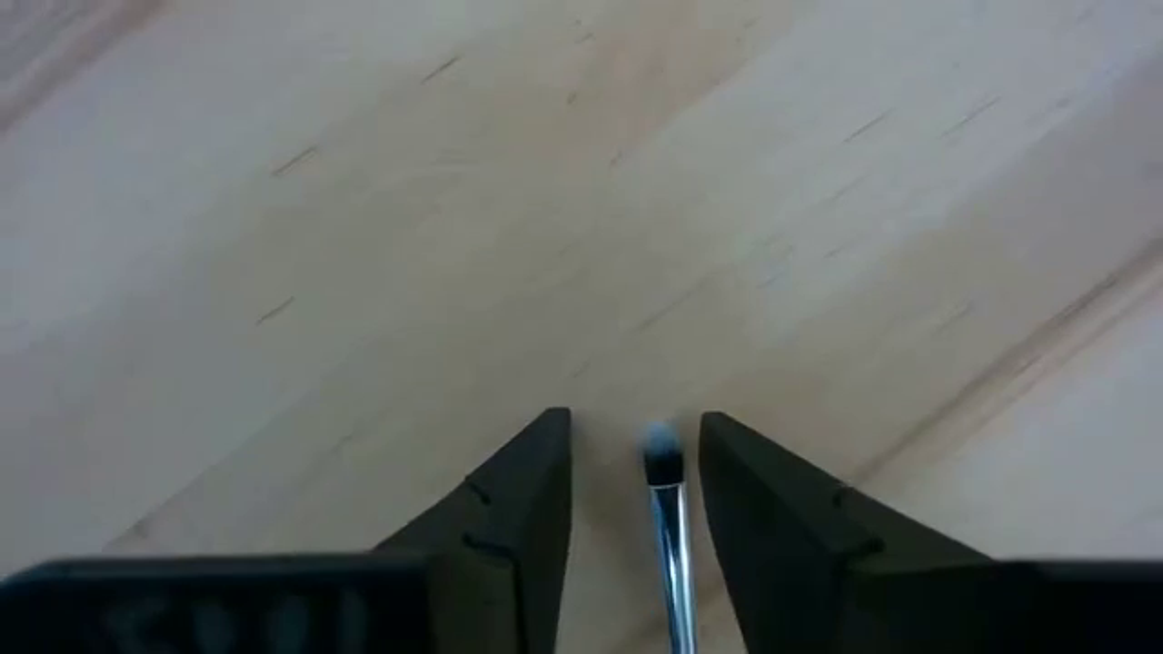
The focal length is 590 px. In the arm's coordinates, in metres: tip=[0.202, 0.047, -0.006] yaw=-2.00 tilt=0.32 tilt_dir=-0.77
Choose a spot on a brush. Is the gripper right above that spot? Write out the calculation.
Brush: pixel (660, 444)
Spot straight below the gripper: (641, 434)
Gap right in the picture: about 0.003 m
Gap up in the picture: about -0.002 m
Picture right, in the arm's axes = (cos(yaw), sin(yaw)) = (cos(-2.00), sin(-2.00)) = (-0.416, -0.909)
Picture up, in the arm's axes = (-sin(yaw), cos(yaw)) = (0.909, -0.416)
Move = gap right * picture right + gap up * picture up = 0.003 * (-0.416, -0.909) + (-0.002) * (0.909, -0.416) = (-0.003, -0.002) m
Goal = tip + move = (0.202, 0.047) + (-0.003, -0.002) = (0.199, 0.045) m
Length of the move = sqrt((-0.003)^2 + (-0.002)^2) = 0.004 m
Lined up (within 0.02 m)? 0.004 < 0.02, so yes
